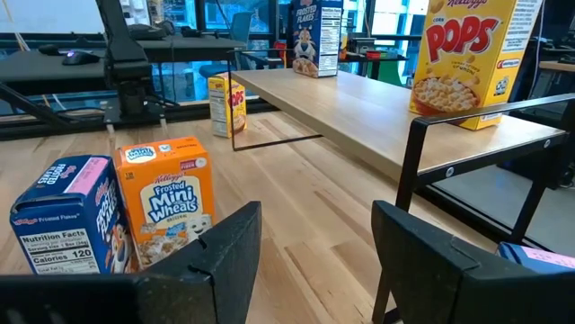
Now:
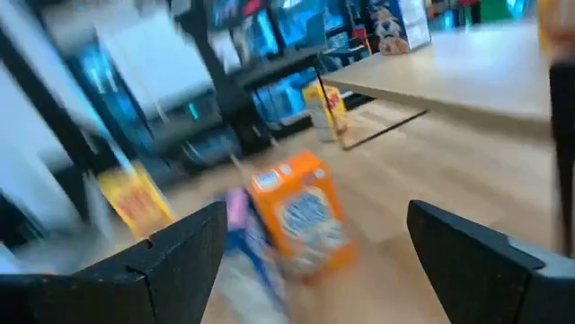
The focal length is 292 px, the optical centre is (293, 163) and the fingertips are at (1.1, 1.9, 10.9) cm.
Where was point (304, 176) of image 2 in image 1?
[183, 161]
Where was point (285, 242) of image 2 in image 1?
[140, 225]
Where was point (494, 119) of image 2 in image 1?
[367, 154]
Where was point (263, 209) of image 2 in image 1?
[126, 183]
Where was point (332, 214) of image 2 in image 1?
[203, 208]
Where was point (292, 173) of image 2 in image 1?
[172, 154]
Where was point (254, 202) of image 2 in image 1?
[116, 174]
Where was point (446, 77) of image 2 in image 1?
[340, 109]
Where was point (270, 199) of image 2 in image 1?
[137, 175]
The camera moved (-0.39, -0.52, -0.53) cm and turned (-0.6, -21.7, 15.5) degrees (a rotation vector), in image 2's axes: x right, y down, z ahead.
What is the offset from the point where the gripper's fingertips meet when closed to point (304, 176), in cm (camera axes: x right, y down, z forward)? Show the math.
Same point in image 1: (183, 161)
Lens distortion: small
With the camera's turn undone = (183, 161) rotated by (0.6, 21.7, -15.5) degrees = (300, 171)
Shift in y = 171 − 176 = -5 px, too small to triangulate
Estimated depth ≈ 27.4 cm
Right of the camera = (x − centre x) × depth / focal length = (304 − 293) × 27.4 / 292 = 1.0 cm
Down from the camera = (y − centre y) × depth / focal length = (176 − 163) × 27.4 / 292 = 1.2 cm
From the fingertips = (right, down, depth) − fingertips = (1.0, 1.2, 27.4) − (1.1, 1.9, 10.9) = (-0.1, -0.7, 16.5) cm
Is that point where the fingertips would close? no
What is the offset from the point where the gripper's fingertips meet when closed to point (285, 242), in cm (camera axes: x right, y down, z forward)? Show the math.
Same point in image 1: (140, 225)
Lens distortion: small
With the camera's turn undone = (140, 225) rotated by (0.6, 21.7, -15.5) degrees = (280, 236)
Shift in y = 236 − 242 = -6 px, too small to triangulate
Estimated depth ≈ 28.9 cm
Right of the camera = (x − centre x) × depth / focal length = (285 − 293) × 28.9 / 292 = -0.8 cm
Down from the camera = (y − centre y) × depth / focal length = (242 − 163) × 28.9 / 292 = 7.8 cm
From the fingertips = (right, down, depth) − fingertips = (-0.8, 7.8, 28.9) − (1.1, 1.9, 10.9) = (-1.9, 5.9, 18.0) cm
Is that point where the fingertips would close? no
